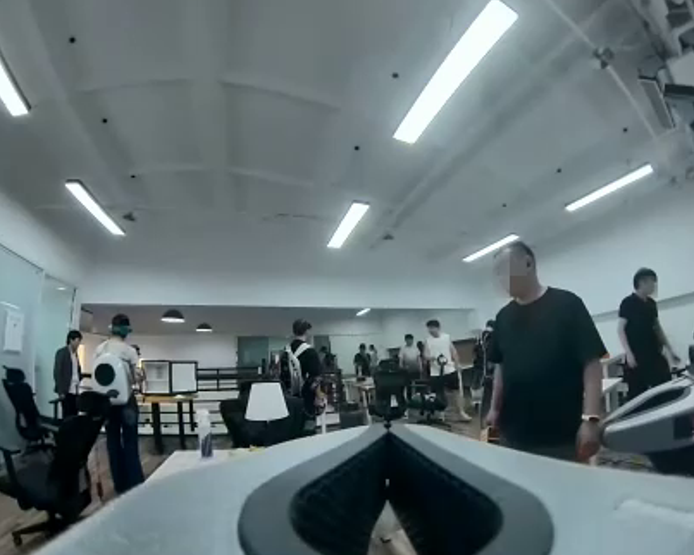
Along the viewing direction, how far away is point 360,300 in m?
The camera is 4.99 meters from point 360,300.

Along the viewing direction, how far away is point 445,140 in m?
The camera is 2.77 meters from point 445,140.

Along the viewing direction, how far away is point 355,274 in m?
The camera is 5.12 meters from point 355,274.

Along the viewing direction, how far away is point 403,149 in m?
The camera is 3.03 meters from point 403,149.

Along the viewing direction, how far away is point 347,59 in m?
The camera is 2.05 meters from point 347,59.

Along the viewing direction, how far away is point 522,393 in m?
The camera is 0.89 meters from point 522,393.

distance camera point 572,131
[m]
I'd estimate 2.16 meters.

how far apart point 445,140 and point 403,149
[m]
approx 0.52 meters

